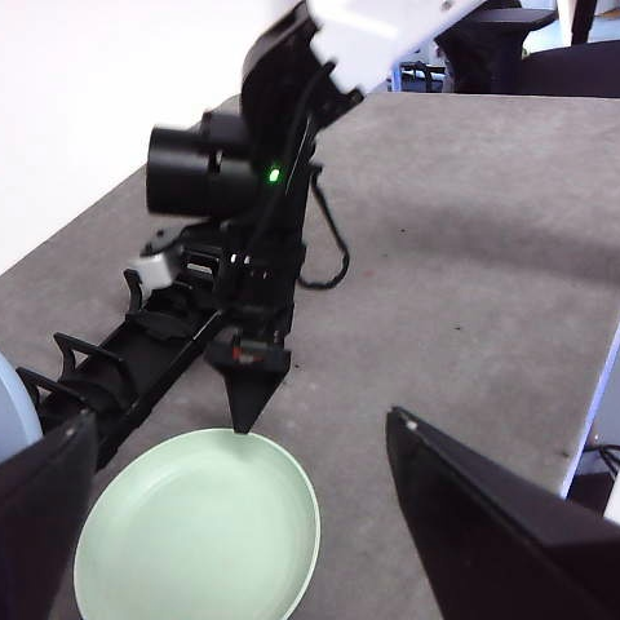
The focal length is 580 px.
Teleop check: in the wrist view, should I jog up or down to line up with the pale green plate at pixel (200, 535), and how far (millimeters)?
Down: 273 millimetres.
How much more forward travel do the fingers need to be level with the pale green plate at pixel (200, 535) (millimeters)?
Approx. 276 millimetres.
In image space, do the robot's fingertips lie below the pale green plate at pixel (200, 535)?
No.
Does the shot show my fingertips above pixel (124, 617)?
Yes.
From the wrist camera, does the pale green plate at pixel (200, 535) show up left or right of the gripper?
Left.
